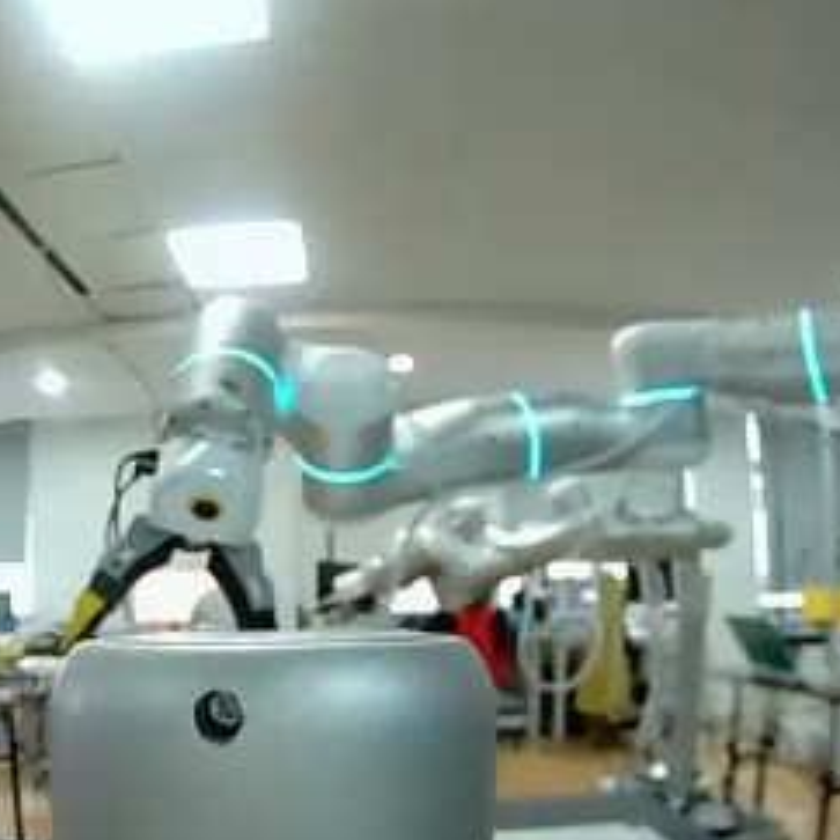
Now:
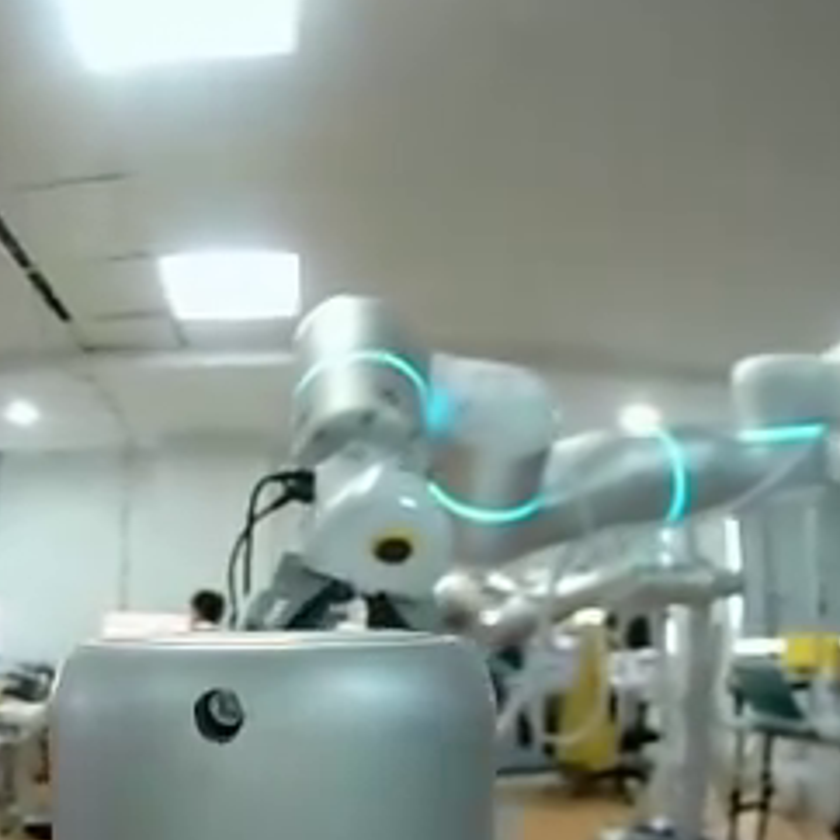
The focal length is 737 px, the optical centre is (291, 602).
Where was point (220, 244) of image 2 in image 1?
[223, 217]
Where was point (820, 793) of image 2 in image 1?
[837, 746]
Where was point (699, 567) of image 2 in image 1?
[682, 519]
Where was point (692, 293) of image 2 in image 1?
[695, 248]
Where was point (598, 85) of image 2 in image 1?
[572, 49]
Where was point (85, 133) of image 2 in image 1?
[81, 123]
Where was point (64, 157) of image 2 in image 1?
[64, 146]
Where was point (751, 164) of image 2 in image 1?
[737, 120]
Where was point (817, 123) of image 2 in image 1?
[799, 76]
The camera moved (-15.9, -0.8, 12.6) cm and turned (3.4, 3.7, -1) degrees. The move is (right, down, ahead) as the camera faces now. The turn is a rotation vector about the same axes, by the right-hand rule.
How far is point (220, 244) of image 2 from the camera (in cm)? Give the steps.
Match in image 1: (223, 217)
Lens distortion: too large to triangulate
Estimated depth: about 280.8 cm
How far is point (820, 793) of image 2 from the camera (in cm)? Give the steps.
Match in image 1: (837, 746)
Lens distortion: too large to triangulate
Estimated depth: about 297.3 cm
